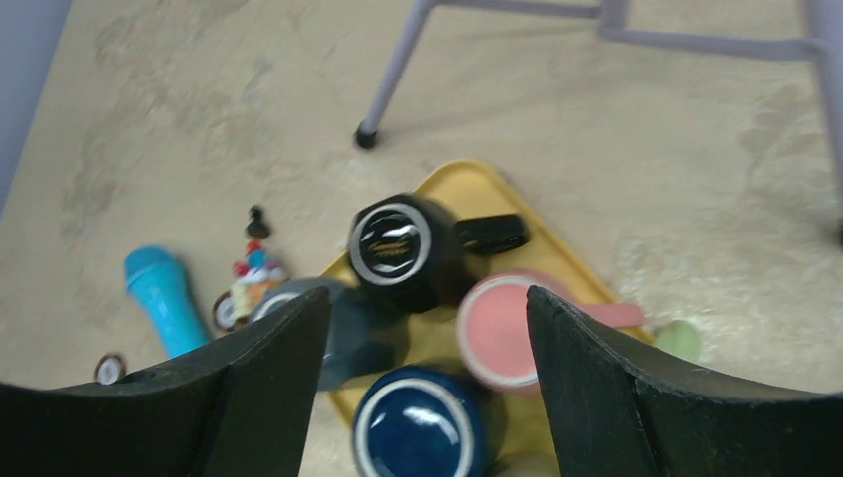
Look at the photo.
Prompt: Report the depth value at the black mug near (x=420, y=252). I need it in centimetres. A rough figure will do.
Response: Approximately 24 centimetres

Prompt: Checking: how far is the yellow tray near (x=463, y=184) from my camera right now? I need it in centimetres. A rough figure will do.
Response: Approximately 36 centimetres

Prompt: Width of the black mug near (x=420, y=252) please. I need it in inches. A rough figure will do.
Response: Approximately 3 inches

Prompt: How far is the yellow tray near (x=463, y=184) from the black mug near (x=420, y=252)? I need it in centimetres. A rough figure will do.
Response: Approximately 14 centimetres

